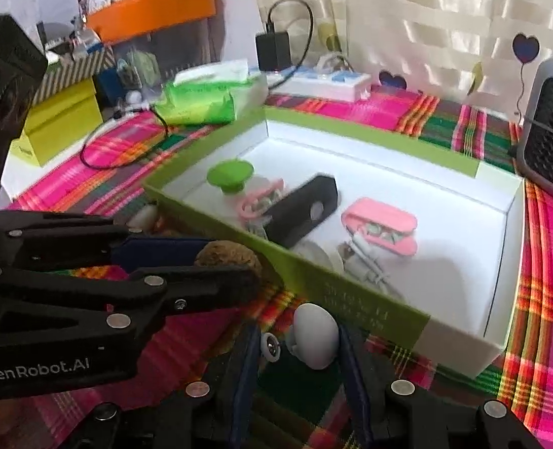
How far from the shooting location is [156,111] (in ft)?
1.246

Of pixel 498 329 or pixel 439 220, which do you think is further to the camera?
pixel 439 220

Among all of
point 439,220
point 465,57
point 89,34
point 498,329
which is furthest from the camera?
point 89,34

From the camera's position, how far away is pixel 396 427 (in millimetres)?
62

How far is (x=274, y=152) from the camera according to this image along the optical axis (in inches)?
11.50

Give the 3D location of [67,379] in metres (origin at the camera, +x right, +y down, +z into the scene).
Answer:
(-0.056, 0.038, 0.060)

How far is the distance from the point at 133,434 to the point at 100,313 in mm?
34

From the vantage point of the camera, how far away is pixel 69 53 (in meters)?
0.703

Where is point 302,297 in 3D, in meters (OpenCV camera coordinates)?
(0.014, 0.040, 0.168)

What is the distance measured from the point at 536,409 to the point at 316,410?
11.6 centimetres

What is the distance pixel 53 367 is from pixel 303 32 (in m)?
0.551

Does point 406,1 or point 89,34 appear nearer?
point 406,1

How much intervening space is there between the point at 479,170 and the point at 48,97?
1.830ft

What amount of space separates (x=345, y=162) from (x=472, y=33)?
11.85 inches

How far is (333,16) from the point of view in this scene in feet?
1.379

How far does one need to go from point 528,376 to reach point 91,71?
2.066 ft

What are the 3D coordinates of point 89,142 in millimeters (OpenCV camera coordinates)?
(-292, -133, 413)

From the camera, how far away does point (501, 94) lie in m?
0.335

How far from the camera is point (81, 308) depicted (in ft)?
0.267

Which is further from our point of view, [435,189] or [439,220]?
[435,189]

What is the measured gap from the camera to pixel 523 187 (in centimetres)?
16.6

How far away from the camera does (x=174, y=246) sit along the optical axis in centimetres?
14.5

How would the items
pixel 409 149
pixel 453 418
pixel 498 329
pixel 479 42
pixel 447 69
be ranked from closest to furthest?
pixel 453 418, pixel 498 329, pixel 409 149, pixel 479 42, pixel 447 69
